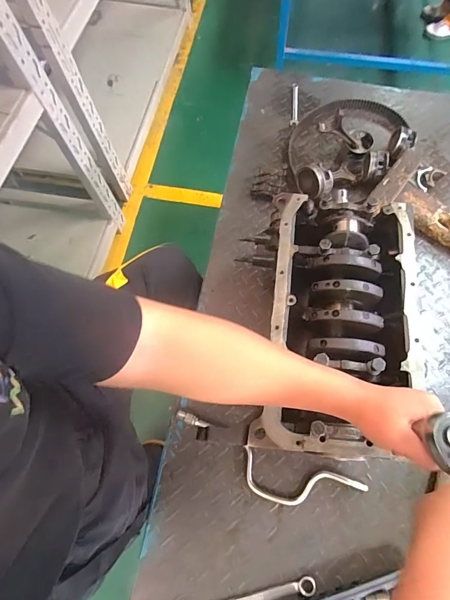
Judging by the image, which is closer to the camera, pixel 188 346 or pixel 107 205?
pixel 188 346

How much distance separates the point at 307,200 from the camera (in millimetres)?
593

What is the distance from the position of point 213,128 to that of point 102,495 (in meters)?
1.828

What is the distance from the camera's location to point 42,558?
11.49 inches

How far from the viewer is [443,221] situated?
0.815m

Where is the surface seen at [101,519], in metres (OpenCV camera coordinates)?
(-0.141, 0.261, 0.436)

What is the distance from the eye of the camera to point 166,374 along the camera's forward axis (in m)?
0.351

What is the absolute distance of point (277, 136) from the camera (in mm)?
992

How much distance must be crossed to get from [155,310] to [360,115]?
98.7cm

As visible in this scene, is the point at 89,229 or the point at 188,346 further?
the point at 89,229

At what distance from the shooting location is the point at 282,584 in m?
0.604

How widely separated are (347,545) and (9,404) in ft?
2.116

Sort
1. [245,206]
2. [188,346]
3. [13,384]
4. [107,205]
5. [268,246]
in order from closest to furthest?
[13,384]
[188,346]
[268,246]
[245,206]
[107,205]

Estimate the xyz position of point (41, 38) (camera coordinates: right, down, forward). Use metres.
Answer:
(-0.541, -0.802, 1.119)

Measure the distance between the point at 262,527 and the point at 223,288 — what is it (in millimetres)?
499

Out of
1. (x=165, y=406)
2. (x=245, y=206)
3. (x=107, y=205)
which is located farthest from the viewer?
(x=107, y=205)

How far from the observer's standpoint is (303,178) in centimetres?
85.1

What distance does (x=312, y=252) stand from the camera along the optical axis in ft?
1.953

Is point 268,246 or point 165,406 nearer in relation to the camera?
point 268,246

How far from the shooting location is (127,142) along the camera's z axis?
1.777 meters

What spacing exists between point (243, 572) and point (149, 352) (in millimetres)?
526

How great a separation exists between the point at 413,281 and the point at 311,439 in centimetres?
29.2

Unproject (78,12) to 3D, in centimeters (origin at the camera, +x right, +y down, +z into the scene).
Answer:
(-44.2, -90.6, 113.3)
